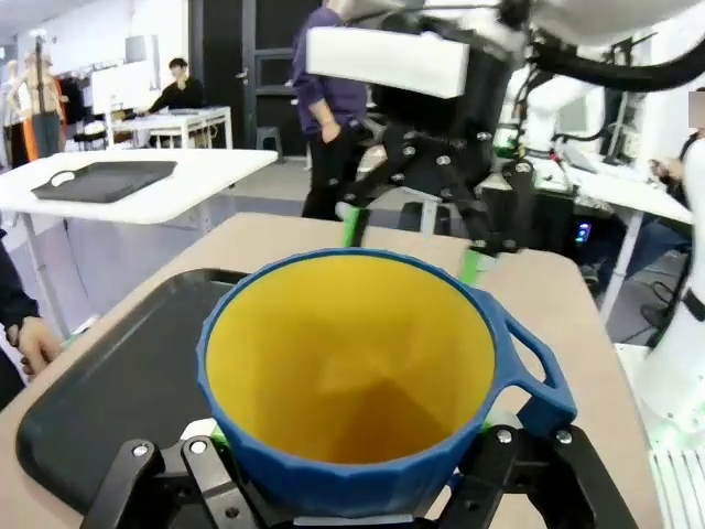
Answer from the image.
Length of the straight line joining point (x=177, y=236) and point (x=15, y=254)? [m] In the real scene, point (x=177, y=236) and point (x=15, y=254) are separated by 1.47 meters, point to point.
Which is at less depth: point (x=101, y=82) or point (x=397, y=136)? Weighing point (x=101, y=82) against point (x=397, y=136) for camera distance, the nearer is point (x=397, y=136).
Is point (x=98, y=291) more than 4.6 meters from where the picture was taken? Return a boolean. False
